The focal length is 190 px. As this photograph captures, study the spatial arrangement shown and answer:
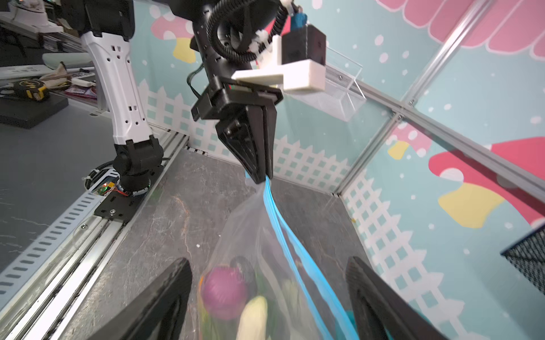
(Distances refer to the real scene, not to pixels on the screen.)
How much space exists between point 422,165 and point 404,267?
0.994ft

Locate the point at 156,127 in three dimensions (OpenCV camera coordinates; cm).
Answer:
(-42.9, -12.6, 73.3)

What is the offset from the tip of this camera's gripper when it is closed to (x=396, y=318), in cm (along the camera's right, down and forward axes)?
(4.2, -0.3, -3.3)

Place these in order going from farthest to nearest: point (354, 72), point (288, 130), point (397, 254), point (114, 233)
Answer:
1. point (288, 130)
2. point (354, 72)
3. point (397, 254)
4. point (114, 233)

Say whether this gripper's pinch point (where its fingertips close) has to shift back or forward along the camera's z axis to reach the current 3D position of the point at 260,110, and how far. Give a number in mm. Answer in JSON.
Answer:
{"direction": "forward", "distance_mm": 119}

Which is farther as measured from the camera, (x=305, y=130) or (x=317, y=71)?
(x=305, y=130)

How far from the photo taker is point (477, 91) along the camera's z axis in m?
0.532

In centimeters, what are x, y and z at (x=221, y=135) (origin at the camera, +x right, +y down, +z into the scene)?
(-5.7, -3.2, 23.8)

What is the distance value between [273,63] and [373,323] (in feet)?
0.584

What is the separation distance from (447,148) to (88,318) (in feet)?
2.943

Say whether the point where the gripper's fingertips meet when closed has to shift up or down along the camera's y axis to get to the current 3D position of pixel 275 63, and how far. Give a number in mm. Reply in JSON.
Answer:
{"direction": "up", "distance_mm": 134}

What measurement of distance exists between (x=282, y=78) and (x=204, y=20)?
0.445ft

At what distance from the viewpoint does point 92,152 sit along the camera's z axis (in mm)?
539

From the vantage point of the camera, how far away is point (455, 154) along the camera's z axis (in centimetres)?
53.9

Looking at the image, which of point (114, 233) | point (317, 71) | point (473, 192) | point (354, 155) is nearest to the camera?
point (317, 71)

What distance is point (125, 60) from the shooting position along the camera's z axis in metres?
0.379

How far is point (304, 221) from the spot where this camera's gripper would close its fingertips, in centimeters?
59.9

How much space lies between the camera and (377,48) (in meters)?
0.631

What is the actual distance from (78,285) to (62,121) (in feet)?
1.639

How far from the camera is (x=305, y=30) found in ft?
0.480

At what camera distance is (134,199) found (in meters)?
0.474

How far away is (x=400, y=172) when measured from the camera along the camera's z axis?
2.226 ft

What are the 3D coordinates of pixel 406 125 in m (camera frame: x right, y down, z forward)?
(0.515, -0.127, 0.711)

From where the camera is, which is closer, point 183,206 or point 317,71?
point 317,71

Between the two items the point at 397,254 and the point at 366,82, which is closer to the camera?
the point at 397,254

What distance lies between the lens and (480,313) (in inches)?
16.04

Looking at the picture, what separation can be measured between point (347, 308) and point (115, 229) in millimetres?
579
